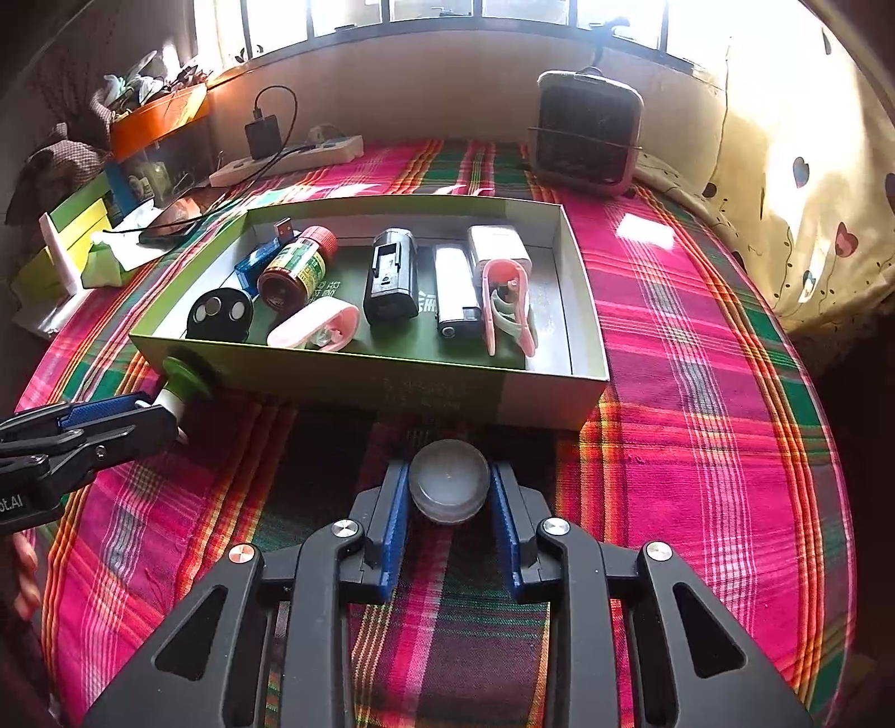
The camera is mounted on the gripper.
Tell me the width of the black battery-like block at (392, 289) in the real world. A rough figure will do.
3 cm
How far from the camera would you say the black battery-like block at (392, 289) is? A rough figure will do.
16 cm
